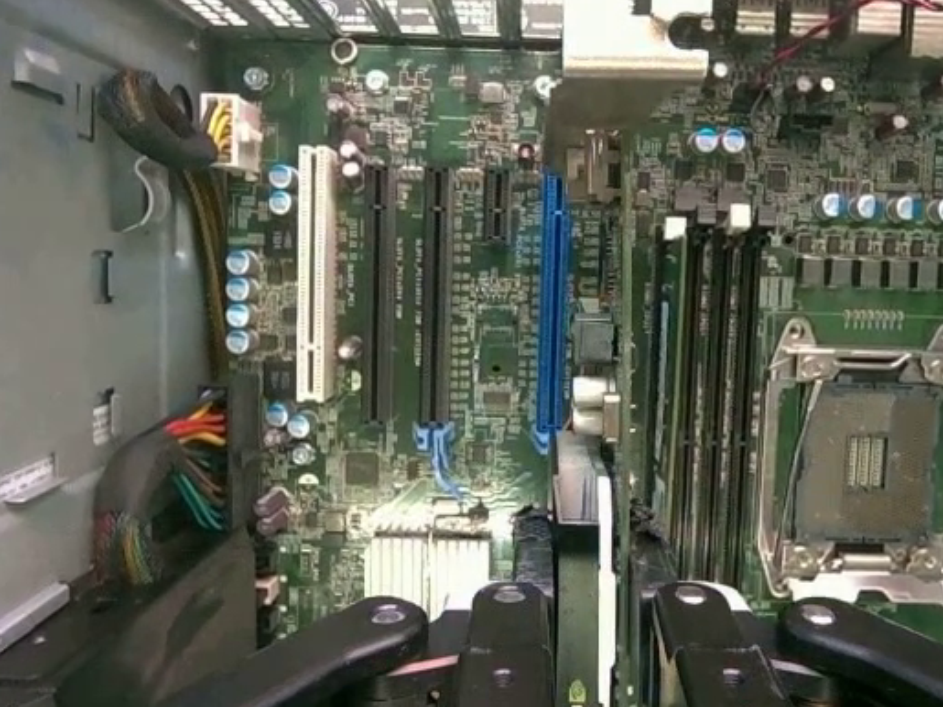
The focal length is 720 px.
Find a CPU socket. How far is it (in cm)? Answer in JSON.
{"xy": [867, 510], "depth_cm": 26.2}
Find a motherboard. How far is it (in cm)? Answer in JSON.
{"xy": [859, 259], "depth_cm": 25.7}
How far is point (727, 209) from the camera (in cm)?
25.1
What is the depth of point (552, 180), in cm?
24.6
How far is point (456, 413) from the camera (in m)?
0.26
